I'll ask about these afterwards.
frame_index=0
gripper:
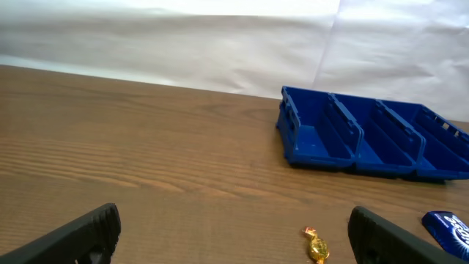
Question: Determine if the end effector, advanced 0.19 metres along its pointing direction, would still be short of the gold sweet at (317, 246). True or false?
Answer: false

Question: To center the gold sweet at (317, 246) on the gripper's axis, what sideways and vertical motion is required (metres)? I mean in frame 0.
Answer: 0.091 metres right, 0.156 metres down

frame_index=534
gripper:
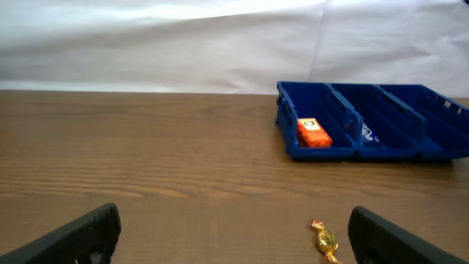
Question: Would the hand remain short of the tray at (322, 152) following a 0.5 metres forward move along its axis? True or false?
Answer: false

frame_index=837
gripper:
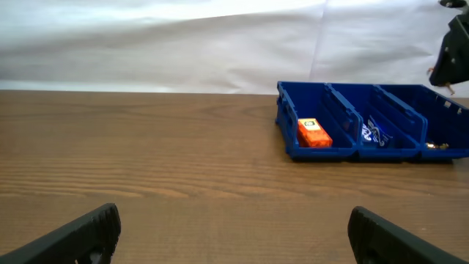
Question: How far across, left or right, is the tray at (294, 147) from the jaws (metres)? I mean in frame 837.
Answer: 0.083 metres right

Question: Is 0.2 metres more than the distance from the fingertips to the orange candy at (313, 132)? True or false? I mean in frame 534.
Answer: false

